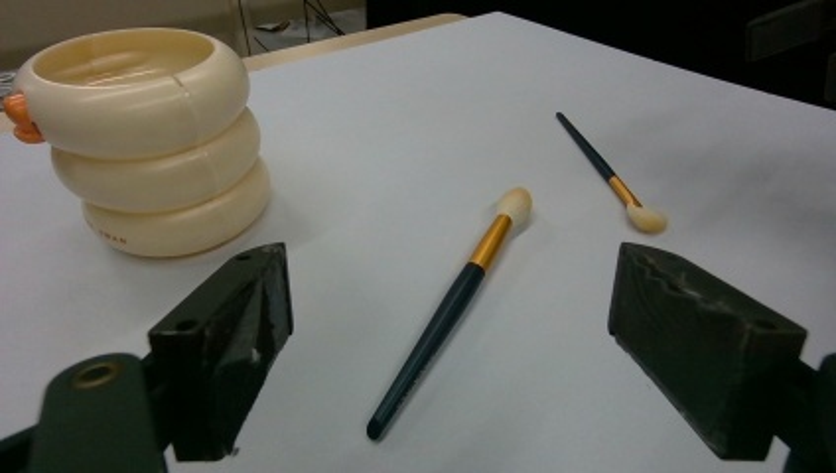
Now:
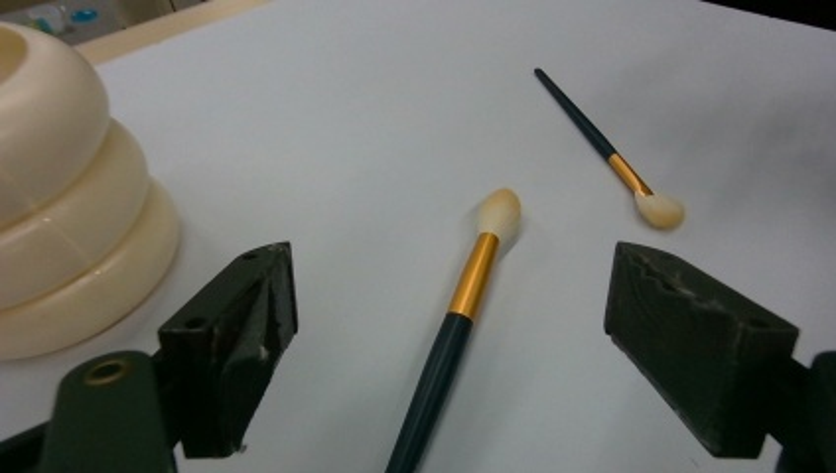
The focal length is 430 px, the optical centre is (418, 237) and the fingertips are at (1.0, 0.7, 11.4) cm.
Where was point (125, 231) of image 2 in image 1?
[240, 179]
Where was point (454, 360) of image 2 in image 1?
[465, 300]
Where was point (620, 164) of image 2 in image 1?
[617, 184]
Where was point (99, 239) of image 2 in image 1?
[227, 177]
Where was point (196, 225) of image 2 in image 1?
[280, 194]
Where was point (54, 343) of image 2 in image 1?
[180, 249]
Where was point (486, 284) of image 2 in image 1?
[498, 250]
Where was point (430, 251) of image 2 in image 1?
[457, 227]
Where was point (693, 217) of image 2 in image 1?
[674, 227]
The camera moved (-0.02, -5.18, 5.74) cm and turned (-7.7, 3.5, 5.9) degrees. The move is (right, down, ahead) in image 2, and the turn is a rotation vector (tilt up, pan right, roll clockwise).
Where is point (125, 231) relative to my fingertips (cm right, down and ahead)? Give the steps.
Match in image 1: (240, 179)
Lens distortion: small
Corrected for the turn = (240, 179) rotated by (7.7, -3.5, -5.9) degrees = (195, 138)
Parallax in y = 138 - 231 = -93 px
Pixels from centre = 138 - 237 = -99 px
Depth = (focal length × move down - pixels from centre × move ahead) / parallax = (430 × (-5.18) - (-99) × 5.74) / (-93) = (-2227.4 - (-568.26)) / (-93) = -1659.14 / (-93) = 17.8 cm
Right of the camera ≈ -12.3 cm
Down from the camera ≈ -0.2 cm
From the fingertips = (right, down, depth) - fingertips = (-12.3, -0.2, 17.8) - (1.0, 0.7, 11.4) = (-13.3, -0.9, 6.4) cm
Would the fingertips close on that exact spot? no
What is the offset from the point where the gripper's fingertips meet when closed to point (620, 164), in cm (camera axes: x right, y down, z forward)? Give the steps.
Match in image 1: (617, 184)
Lens distortion: small
Corrected for the turn = (617, 184) rotated by (7.7, -3.5, -5.9) degrees = (582, 107)
Parallax in y = 107 - 164 = -57 px
Pixels from centre = 107 - 237 = -130 px
Depth = (focal length × move down - pixels from centre × move ahead) / parallax = (430 × (-5.18) - (-130) × 5.74) / (-57) = (-2227.4 - (-746.2)) / (-57) = -1481.2 / (-57) = 26.0 cm
Right of the camera = (x - centre x) × depth / focal length = (620 - 418) × 26.0 / 430 = 12.2 cm
Down from the camera = (y - centre y) × depth / focal length = (164 - 237) × 26.0 / 430 = -4.4 cm
From the fingertips = (right, down, depth) - fingertips = (12.2, -4.4, 26.0) - (1.0, 0.7, 11.4) = (11.2, -5.1, 14.6) cm
Would the fingertips close on that exact spot? no
